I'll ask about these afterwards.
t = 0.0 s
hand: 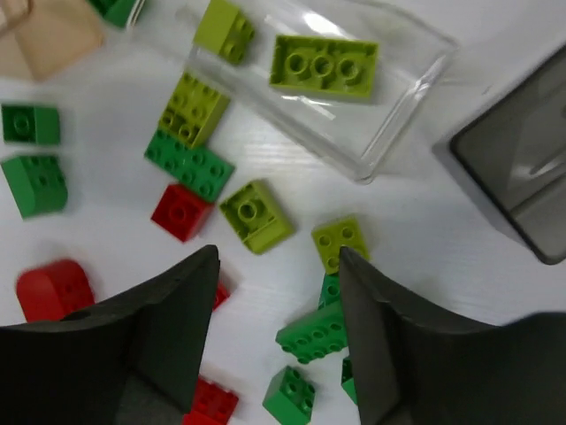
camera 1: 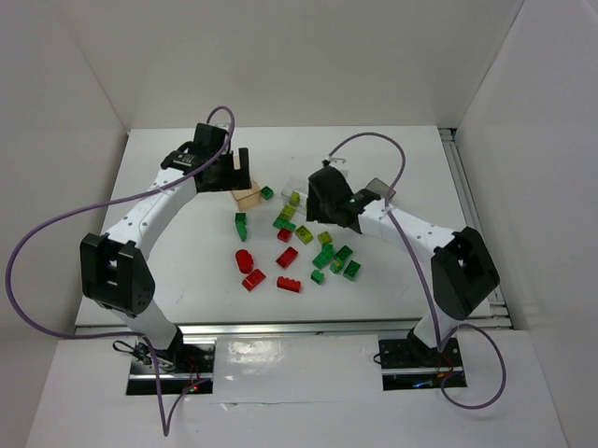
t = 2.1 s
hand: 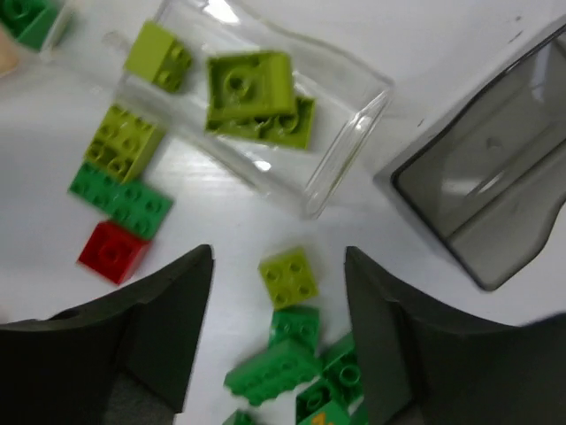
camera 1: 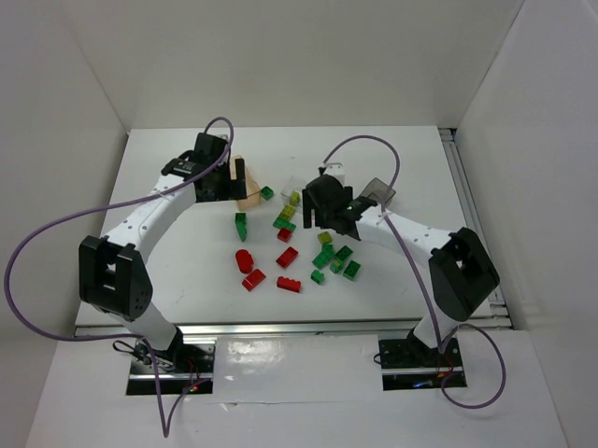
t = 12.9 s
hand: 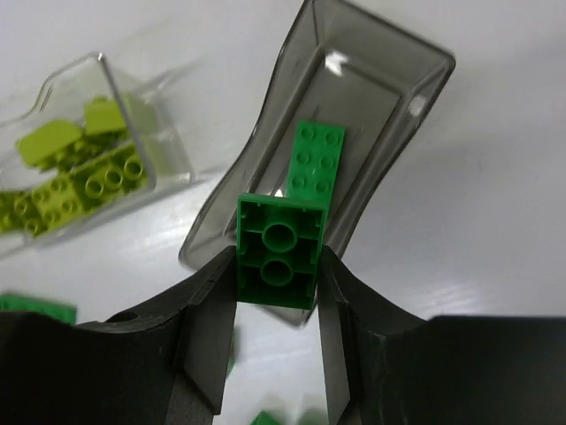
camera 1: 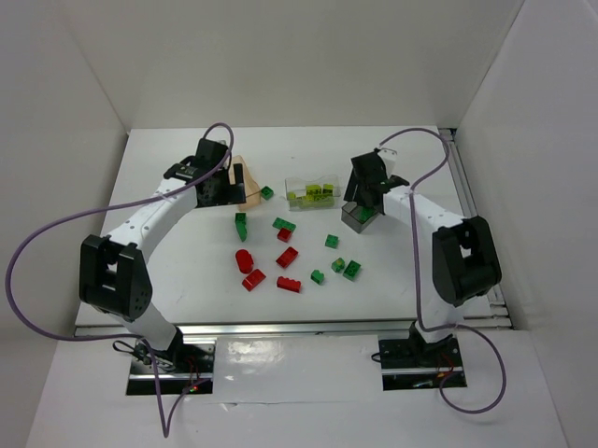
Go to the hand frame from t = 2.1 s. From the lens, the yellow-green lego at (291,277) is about 8.8 in away.
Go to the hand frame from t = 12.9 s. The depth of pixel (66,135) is 8.8 in.
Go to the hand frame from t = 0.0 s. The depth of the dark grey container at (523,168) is 8.7 in.
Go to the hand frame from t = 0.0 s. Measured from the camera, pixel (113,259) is 11.3 in away.
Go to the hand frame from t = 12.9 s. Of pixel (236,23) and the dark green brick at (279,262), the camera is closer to the dark green brick at (279,262).
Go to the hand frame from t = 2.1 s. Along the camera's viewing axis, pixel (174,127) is 9.2 in out.
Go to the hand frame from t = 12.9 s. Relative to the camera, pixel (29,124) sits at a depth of 10.3 in.
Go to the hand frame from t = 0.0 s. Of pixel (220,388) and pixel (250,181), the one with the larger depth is pixel (220,388).
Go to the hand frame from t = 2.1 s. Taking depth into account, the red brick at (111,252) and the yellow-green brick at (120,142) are 2.8 in apart.
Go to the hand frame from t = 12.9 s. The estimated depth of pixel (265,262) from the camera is 5.2 in.
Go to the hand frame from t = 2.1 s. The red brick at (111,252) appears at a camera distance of 8.9 in.
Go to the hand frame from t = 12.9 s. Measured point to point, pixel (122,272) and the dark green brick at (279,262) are 7.1 in apart.
